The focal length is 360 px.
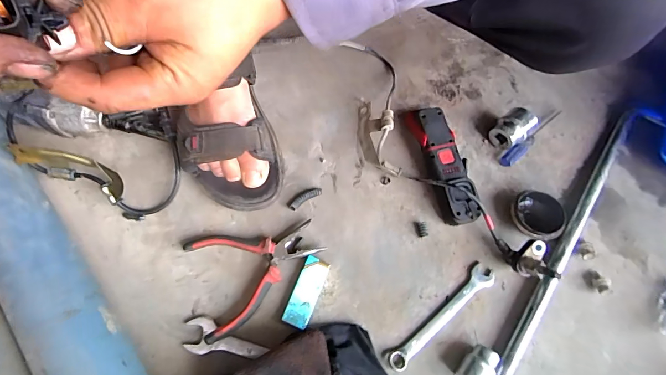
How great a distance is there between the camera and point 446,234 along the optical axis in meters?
0.43

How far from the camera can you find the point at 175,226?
15.69 inches

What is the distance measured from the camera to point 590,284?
0.42 metres

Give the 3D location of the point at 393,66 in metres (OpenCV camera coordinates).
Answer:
(0.084, -0.172, 0.515)

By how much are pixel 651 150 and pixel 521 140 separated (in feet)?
0.55

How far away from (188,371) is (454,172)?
1.177 ft

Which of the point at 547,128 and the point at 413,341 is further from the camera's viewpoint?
the point at 547,128

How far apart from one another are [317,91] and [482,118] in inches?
8.87

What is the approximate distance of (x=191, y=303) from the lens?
1.217 feet

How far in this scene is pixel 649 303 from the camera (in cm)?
42.1

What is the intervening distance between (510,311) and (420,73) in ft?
1.07

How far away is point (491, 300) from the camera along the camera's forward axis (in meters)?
0.41

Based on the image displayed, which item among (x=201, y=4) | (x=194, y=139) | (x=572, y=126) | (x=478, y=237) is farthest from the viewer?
(x=572, y=126)

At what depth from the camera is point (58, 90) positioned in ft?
0.53

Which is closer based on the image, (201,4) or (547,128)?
(201,4)

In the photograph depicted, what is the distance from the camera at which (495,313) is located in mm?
403

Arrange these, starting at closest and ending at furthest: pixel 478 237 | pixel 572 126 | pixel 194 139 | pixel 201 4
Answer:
pixel 201 4 → pixel 194 139 → pixel 478 237 → pixel 572 126

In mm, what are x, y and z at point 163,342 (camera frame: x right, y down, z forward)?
(-176, 160, 354)

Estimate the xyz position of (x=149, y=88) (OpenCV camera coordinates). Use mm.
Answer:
(-95, -51, 176)

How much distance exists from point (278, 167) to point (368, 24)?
0.23 metres

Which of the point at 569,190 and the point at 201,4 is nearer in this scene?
the point at 201,4

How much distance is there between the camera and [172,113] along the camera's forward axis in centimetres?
40.1

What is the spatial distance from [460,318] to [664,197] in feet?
1.01
